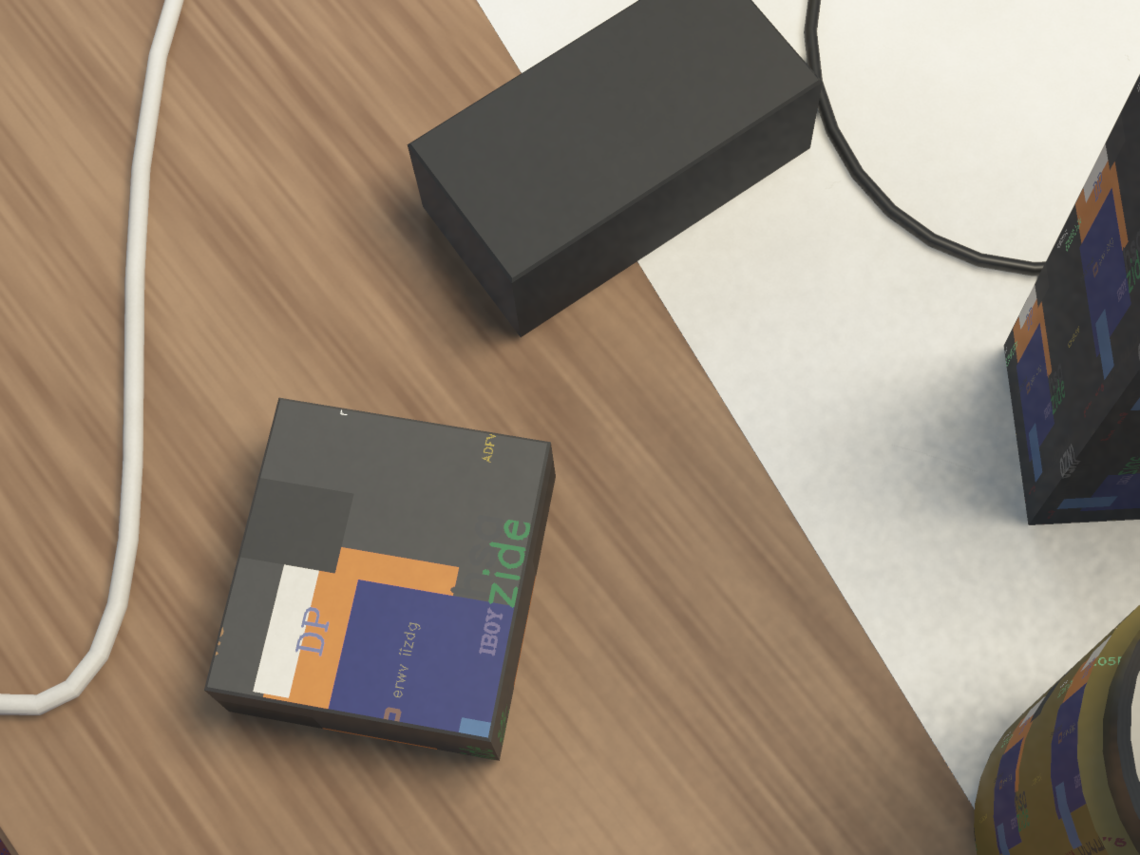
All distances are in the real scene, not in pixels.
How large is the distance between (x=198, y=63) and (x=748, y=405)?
7.82 inches

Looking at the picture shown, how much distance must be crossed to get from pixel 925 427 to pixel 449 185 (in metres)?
0.147

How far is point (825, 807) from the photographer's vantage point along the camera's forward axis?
46.4 centimetres

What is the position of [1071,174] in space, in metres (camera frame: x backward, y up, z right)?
(-0.521, 0.074, 0.146)

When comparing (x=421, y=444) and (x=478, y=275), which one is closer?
(x=421, y=444)

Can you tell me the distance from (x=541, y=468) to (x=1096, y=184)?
0.155 meters

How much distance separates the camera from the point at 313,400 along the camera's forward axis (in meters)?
0.507

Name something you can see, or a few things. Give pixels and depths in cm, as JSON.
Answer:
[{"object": "box", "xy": [614, 148], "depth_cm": 48.5}]

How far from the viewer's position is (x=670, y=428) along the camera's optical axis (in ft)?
1.641

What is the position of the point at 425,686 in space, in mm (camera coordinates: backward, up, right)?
(-447, -65, -36)

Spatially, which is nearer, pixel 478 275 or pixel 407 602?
pixel 407 602

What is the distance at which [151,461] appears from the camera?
0.503 m

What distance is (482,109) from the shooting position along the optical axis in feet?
1.611

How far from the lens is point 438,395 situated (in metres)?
0.506

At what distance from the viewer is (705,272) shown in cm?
51.5

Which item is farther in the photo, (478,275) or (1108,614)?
(478,275)

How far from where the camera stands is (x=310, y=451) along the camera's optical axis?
46.9 centimetres

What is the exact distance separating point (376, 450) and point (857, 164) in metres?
0.165
